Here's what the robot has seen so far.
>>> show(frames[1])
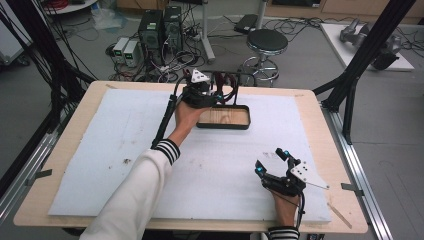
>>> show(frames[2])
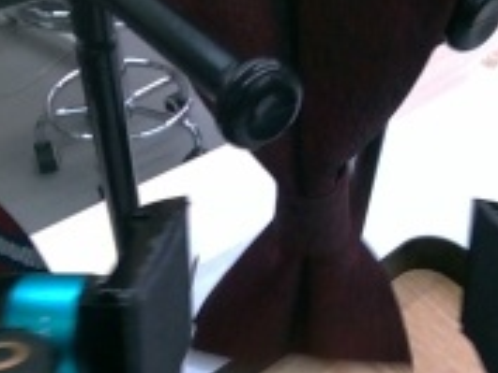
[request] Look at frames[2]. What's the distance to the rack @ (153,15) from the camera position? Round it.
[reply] 9 cm
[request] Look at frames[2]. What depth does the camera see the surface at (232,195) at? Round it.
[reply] 35 cm
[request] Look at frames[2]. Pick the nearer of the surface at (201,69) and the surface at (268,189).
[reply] the surface at (201,69)
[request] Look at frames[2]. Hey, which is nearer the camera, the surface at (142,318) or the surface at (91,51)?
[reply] the surface at (142,318)
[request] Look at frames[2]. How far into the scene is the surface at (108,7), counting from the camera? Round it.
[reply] 10 cm
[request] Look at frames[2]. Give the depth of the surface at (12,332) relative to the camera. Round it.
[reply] 7 cm
